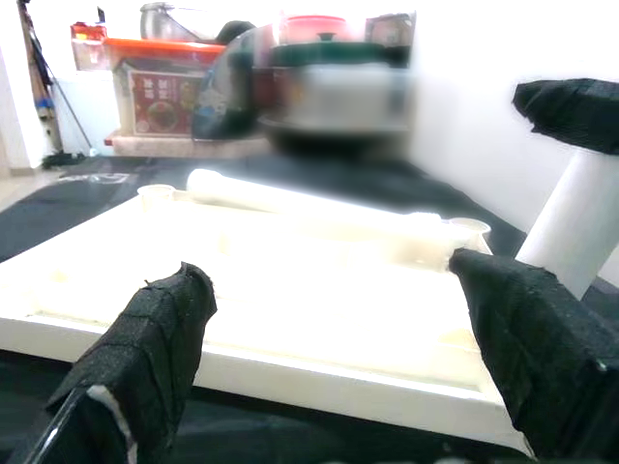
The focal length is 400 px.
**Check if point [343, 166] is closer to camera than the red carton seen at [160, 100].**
Yes.

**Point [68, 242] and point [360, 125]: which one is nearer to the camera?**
Pretty sure it's point [68, 242].

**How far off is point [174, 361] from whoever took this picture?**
Looks like 78 mm.

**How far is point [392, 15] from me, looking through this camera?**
About 1030 mm from the camera.

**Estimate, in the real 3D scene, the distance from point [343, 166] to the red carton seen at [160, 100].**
Roughly 620 mm.

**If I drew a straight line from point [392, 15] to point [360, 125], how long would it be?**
Approximately 322 mm.

